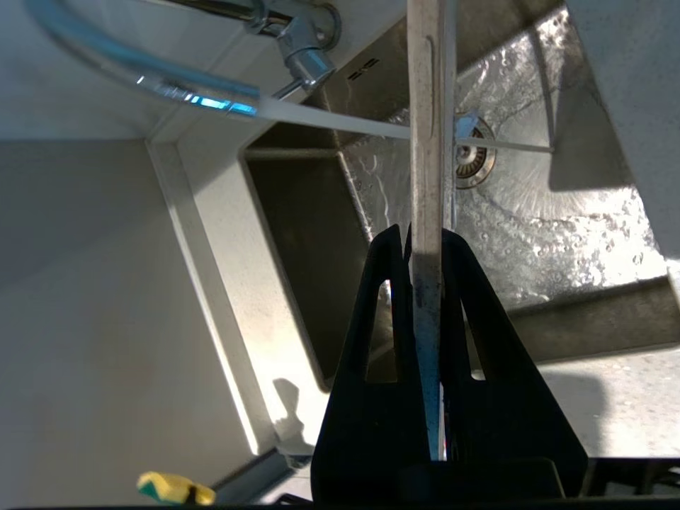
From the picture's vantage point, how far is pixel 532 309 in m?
0.655

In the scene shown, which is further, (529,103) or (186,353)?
(186,353)

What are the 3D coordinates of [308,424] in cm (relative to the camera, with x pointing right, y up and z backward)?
(-5.2, -27.6, -73.6)

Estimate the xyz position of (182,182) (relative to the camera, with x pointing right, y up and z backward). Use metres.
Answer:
(-0.289, 0.133, -0.850)

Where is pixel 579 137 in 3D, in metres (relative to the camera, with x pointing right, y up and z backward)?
(0.316, 0.156, -0.573)

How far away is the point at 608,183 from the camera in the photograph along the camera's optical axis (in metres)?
0.557

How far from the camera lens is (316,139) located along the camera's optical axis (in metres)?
0.793

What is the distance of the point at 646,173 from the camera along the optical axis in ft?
1.136

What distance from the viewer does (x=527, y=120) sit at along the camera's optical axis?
0.620 m

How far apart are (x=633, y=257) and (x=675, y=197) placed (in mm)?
246

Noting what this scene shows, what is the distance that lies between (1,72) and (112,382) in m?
0.439

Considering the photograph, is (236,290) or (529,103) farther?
(236,290)

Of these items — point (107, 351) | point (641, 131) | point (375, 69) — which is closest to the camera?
point (641, 131)

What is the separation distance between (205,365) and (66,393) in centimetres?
20.7

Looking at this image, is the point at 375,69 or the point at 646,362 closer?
the point at 646,362

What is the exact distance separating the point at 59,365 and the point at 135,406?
123 millimetres

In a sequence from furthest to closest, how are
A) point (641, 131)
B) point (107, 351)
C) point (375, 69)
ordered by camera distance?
point (107, 351) > point (375, 69) > point (641, 131)

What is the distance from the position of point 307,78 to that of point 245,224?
311 mm

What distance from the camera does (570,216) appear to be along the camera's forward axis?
0.599 m

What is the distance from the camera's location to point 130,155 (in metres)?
0.794

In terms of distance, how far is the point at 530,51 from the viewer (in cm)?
59.4

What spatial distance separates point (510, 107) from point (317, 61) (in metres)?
0.291

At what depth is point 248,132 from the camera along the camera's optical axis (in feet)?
2.385
